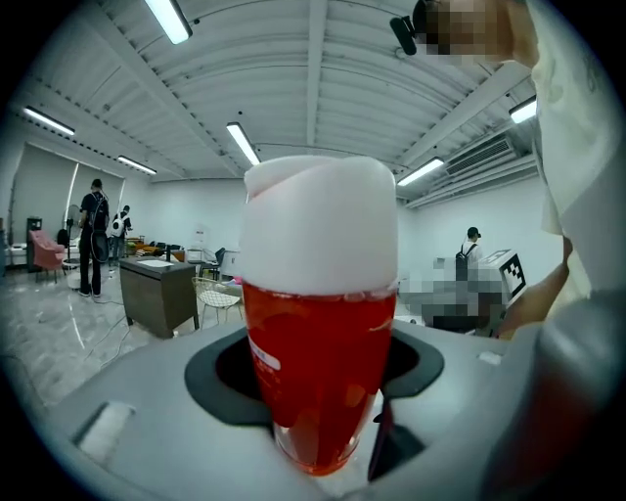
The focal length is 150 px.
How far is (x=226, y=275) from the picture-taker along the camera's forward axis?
3113 mm

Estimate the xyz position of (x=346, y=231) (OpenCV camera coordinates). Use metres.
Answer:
(0.016, -0.008, 0.071)

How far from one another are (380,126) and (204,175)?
4.268 m

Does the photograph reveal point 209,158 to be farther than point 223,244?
No

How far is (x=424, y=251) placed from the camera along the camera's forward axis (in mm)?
3501

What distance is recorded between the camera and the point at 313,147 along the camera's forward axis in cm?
210.3

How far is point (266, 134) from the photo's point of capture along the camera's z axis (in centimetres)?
203.7

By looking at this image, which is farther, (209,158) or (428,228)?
(428,228)

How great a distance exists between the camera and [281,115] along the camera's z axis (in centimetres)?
163.7

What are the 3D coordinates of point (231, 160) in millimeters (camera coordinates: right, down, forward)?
(-1888, -1982, 2804)

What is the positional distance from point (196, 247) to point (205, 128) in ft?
9.279

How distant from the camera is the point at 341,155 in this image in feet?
8.305

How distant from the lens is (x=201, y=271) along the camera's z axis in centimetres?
258.4

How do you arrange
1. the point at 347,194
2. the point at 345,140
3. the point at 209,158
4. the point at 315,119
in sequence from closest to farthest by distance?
the point at 347,194 < the point at 315,119 < the point at 345,140 < the point at 209,158

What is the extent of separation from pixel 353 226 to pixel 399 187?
435.5 centimetres

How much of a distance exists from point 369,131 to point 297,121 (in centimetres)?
105.8

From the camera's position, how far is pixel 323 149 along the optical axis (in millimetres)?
2109
